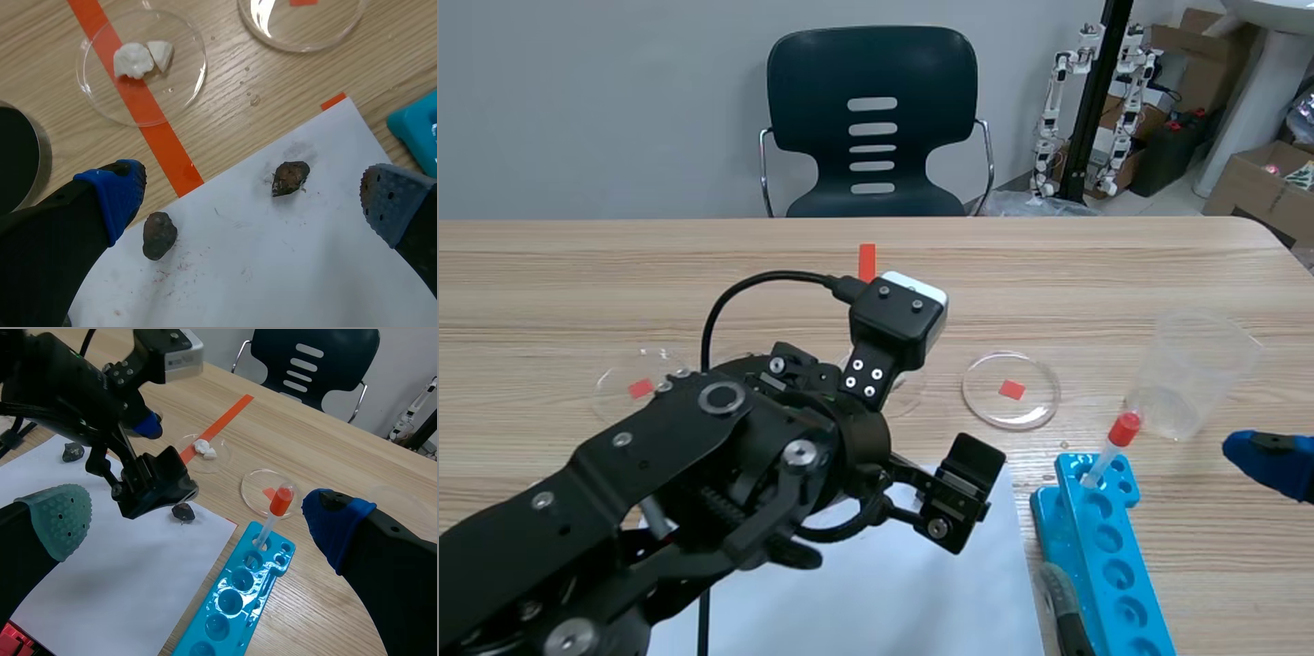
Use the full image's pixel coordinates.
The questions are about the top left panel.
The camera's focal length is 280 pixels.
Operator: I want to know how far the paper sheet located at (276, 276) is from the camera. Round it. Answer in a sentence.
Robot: Seen from the camera, the paper sheet located at (276, 276) lies at a depth of 18 centimeters.
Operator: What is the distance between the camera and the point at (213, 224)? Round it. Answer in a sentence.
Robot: Seen from the camera, the point at (213, 224) lies at a depth of 18 centimeters.
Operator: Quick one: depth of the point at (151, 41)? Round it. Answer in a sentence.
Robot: From the lens, the point at (151, 41) is about 20 centimeters away.
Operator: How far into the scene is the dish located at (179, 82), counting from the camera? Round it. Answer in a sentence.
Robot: The distance between the lens and the dish located at (179, 82) is 20 centimeters.
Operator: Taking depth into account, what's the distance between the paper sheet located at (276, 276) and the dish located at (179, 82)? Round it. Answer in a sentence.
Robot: Between the paper sheet located at (276, 276) and the dish located at (179, 82), the distance is 15 centimeters.
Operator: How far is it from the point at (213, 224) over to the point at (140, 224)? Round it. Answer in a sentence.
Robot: The straight-line distance between the point at (213, 224) and the point at (140, 224) is 5 centimeters.
